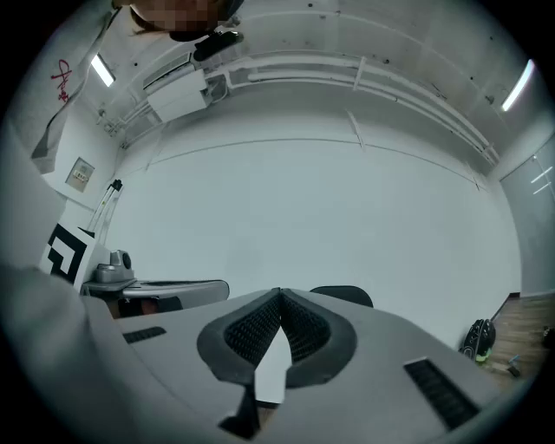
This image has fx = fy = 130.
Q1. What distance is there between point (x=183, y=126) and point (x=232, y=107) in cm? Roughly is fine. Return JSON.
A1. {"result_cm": 70}

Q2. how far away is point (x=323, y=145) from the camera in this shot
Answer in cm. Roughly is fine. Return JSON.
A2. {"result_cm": 96}

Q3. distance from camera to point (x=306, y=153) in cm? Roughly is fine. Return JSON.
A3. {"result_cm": 94}

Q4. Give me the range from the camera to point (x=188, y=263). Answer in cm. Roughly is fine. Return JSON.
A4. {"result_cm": 74}

